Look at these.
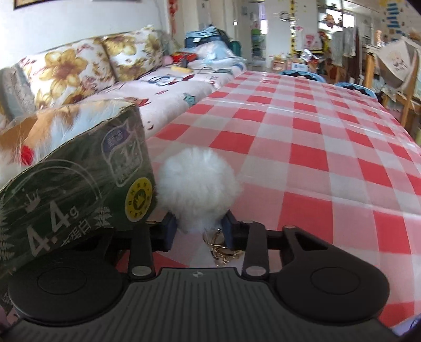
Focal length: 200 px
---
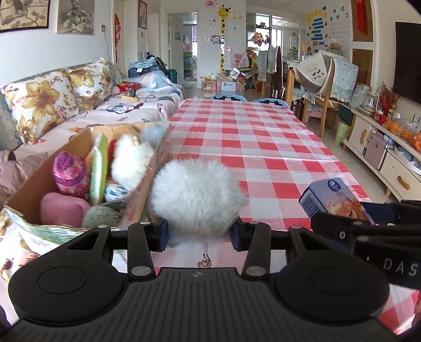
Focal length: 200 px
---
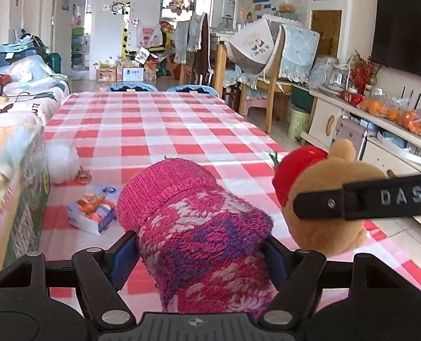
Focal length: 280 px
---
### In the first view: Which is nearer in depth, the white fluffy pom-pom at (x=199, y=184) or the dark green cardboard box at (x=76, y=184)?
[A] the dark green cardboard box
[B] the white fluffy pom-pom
A

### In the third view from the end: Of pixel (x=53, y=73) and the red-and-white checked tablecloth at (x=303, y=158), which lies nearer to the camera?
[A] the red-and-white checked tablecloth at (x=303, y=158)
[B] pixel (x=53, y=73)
A

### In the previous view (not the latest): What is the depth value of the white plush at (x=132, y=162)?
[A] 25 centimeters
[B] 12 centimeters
A

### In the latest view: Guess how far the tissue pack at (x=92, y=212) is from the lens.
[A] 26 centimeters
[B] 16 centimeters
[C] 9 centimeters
A

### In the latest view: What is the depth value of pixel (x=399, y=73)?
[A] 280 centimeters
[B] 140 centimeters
B

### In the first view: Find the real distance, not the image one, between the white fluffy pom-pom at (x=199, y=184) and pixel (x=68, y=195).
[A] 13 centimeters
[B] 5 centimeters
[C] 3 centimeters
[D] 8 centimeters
D

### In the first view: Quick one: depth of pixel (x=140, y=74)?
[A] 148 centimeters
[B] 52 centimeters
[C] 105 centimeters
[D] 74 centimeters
C

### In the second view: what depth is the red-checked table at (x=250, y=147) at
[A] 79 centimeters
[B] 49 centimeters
B

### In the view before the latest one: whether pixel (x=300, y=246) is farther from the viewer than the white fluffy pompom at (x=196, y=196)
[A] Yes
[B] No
B

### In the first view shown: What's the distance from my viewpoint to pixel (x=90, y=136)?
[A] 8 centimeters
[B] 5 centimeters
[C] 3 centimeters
A

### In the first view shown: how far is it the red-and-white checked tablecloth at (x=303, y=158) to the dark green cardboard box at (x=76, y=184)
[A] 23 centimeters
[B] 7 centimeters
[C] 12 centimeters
A

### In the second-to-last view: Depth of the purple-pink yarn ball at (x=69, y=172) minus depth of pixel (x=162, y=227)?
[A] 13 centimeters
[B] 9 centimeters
A

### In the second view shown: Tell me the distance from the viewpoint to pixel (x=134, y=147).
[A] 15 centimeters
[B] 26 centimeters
B

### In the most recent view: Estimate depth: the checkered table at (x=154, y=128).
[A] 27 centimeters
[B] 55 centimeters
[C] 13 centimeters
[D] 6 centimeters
B

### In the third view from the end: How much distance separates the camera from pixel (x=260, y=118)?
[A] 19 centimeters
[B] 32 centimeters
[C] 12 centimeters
B

